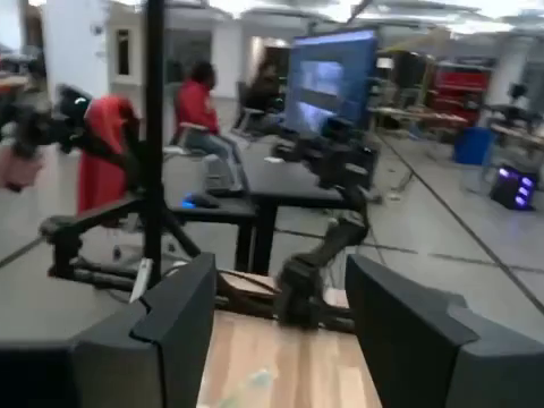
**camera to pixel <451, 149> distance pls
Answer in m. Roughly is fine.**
6.3 meters

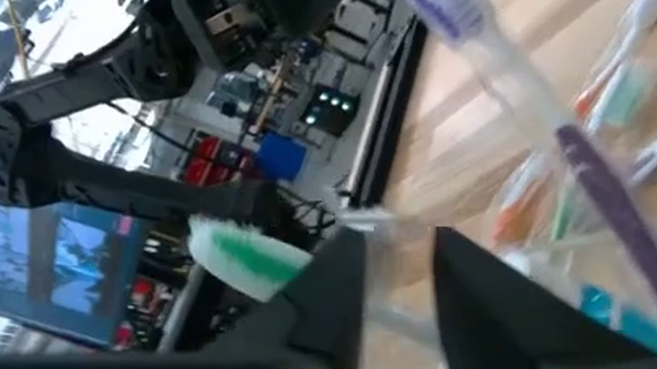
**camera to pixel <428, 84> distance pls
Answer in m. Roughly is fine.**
0.6 meters

